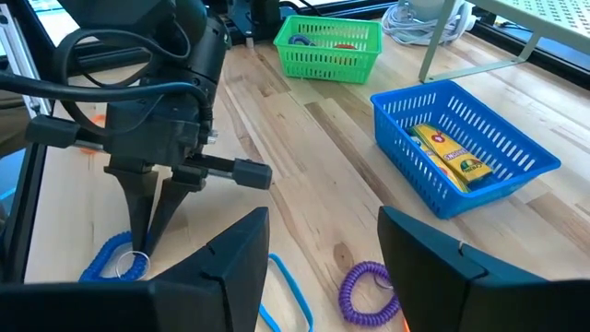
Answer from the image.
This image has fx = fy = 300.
> Taking depth into account, what's the distance between the spot at pixel [287, 30] and the spot at pixel [151, 147]?
(1) 216 mm
(2) 344 mm
(3) 548 mm
(2) 344 mm
> Estimate the distance from the camera to the spot at pixel [476, 202].
(1) 269 mm
(2) 414 mm
(1) 269 mm
> Guess how far the spot at pixel [287, 30] is from the lens.
(1) 281 mm
(2) 479 mm
(2) 479 mm
